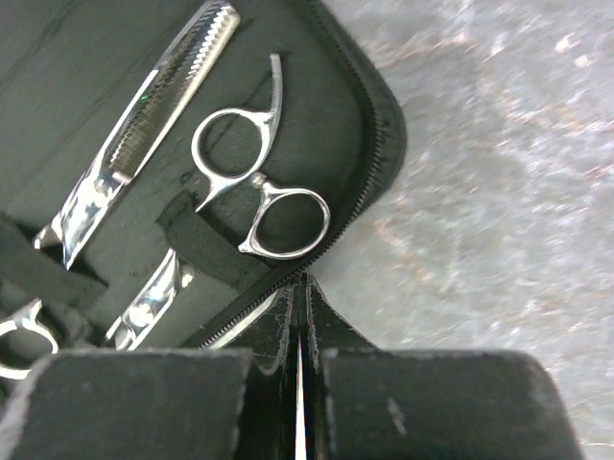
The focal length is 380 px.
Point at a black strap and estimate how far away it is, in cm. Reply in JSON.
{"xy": [199, 244], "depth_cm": 14.2}
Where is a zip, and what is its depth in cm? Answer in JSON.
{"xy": [380, 128], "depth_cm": 13.5}
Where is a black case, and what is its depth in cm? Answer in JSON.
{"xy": [78, 57], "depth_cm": 11.8}
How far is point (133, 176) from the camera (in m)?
0.13
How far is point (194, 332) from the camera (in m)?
0.16
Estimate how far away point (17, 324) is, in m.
0.14
